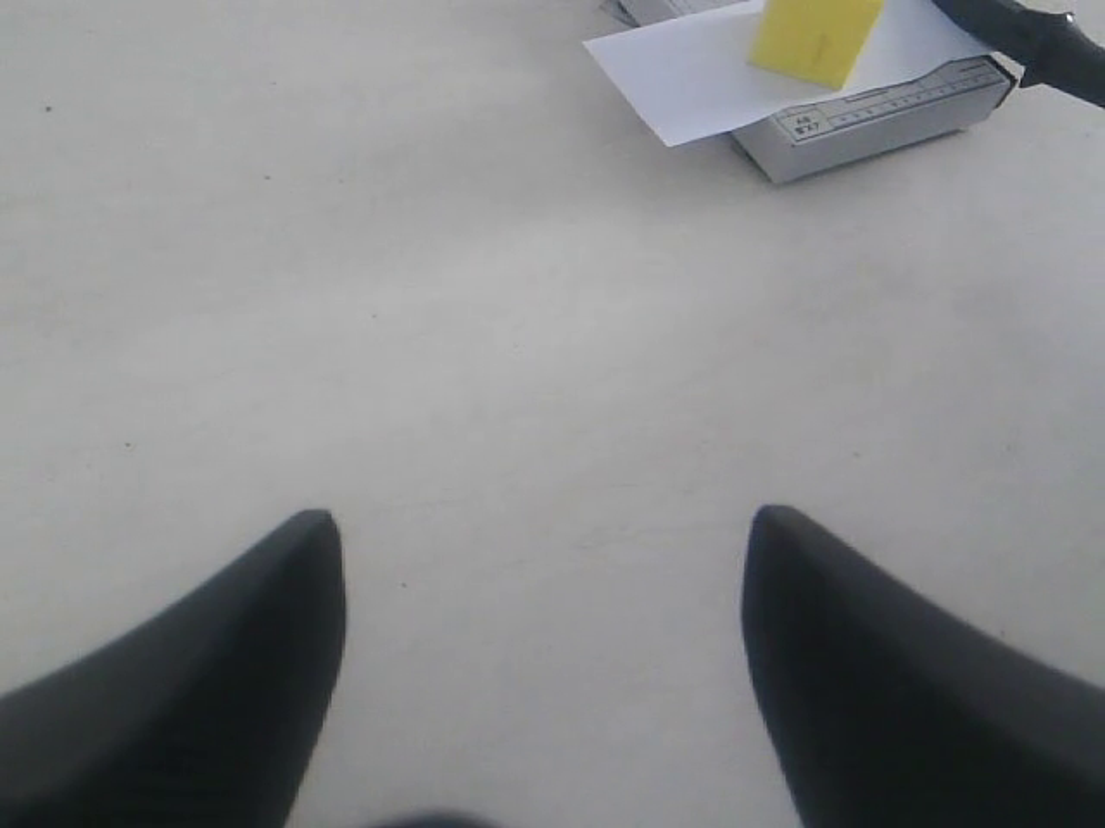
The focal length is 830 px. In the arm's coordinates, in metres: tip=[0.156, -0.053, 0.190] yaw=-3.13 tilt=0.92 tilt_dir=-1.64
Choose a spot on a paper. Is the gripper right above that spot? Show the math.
Paper: pixel (684, 73)
Going straight down, the gripper lands at: (450, 775)
Gap right in the image ≈ 0.111 m
Gap up in the image ≈ 0.384 m
Image right, in the arm's axes = (cos(yaw), sin(yaw)) = (cos(-3.13), sin(-3.13)) = (-1.000, -0.012)
Image up, in the arm's axes = (-sin(yaw), cos(yaw)) = (0.012, -1.000)
Move = gap right × image right + gap up × image up = 0.111 × (-1.000, -0.012) + 0.384 × (0.012, -1.000) = (-0.106, -0.385) m
Goal = tip + move = (0.156, -0.053) + (-0.106, -0.385) = (0.050, -0.438) m
Length of the move = √((-0.106)² + (-0.385)²) = 0.399 m
Lined up (within 0.02 m)? 0.399 ≥ 0.02, so no
